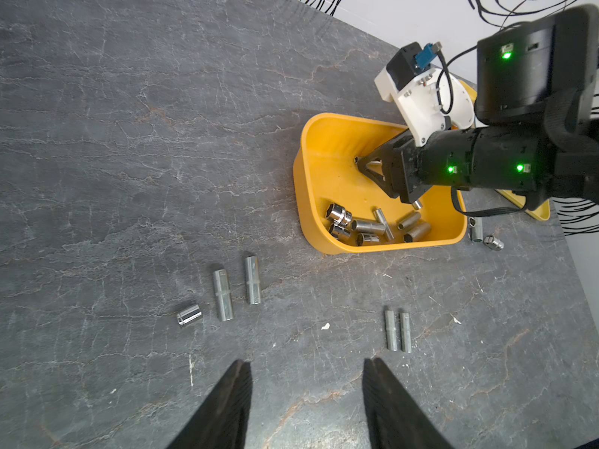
<question>From where the camera stands, is the storage box at pixel [319, 136] or the spot at pixel [567, 107] closer?</question>
<answer>the spot at pixel [567, 107]</answer>
<question>Pick the farther one: the spot at pixel [140, 61] or the spot at pixel [262, 42].</question>
<answer>The spot at pixel [262, 42].</answer>
<question>The spot at pixel [269, 202] to the storage box at pixel [319, 136], how far?</question>
<answer>Roughly 4 in in a straight line.</answer>
<question>Which lies at a shorter distance from the camera: the spot at pixel [576, 272] or the spot at pixel [566, 64]?</question>
<answer>It's the spot at pixel [566, 64].</answer>
<question>What is the depth value of the spot at pixel [269, 202]?</question>
<answer>Roughly 13 in from the viewpoint.</answer>
